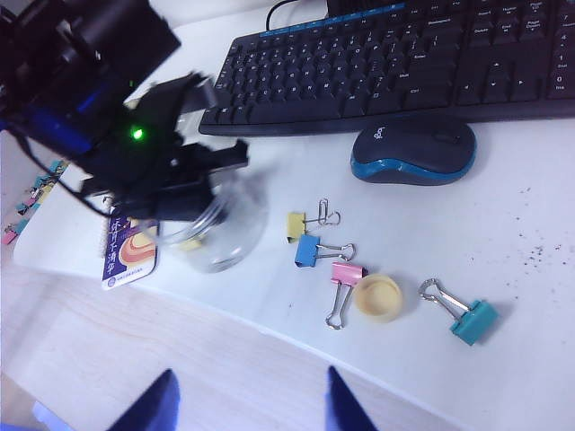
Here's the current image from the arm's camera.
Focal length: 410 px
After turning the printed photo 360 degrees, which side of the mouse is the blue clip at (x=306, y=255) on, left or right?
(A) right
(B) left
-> (B) left
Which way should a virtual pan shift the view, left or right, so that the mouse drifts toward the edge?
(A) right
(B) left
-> (B) left
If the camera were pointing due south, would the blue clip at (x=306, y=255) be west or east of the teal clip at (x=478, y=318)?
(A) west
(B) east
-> (B) east
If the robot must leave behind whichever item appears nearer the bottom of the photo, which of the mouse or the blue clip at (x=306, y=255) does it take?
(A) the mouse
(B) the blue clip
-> (A) the mouse
